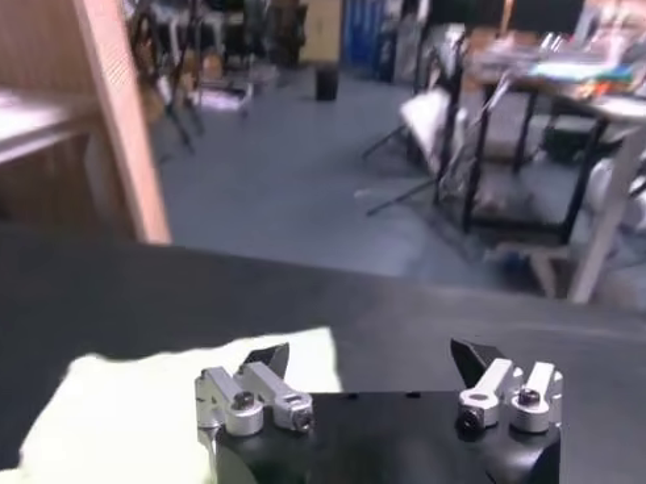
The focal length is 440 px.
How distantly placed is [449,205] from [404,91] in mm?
3636

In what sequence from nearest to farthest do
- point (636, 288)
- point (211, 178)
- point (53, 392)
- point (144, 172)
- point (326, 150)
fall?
point (53, 392) < point (144, 172) < point (636, 288) < point (211, 178) < point (326, 150)

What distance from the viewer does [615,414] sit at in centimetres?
25.3

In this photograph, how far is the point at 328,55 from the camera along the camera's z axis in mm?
6812

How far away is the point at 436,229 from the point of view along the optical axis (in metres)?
2.188

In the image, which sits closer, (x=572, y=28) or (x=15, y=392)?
(x=15, y=392)

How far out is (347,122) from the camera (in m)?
4.052

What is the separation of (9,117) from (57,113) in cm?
8.0

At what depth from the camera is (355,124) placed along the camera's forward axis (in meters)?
4.015

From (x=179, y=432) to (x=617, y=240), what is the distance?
2437mm

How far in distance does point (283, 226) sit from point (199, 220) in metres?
0.447

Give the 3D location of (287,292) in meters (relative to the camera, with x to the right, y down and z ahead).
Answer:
(-0.029, 0.042, 0.363)

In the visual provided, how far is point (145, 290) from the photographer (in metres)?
0.367

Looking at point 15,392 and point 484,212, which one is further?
point 484,212

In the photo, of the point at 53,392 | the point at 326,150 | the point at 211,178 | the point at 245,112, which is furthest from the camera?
the point at 245,112

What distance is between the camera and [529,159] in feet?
10.503

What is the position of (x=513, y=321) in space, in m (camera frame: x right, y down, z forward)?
(0.150, 0.062, 0.329)

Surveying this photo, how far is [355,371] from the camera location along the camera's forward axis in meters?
0.288

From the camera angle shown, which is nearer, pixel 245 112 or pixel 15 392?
pixel 15 392

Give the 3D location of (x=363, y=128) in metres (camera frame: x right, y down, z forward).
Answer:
(0.377, -1.030, 3.930)

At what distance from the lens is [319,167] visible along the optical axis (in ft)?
9.823

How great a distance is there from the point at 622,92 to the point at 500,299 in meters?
1.221

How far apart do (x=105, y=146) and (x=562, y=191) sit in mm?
2631
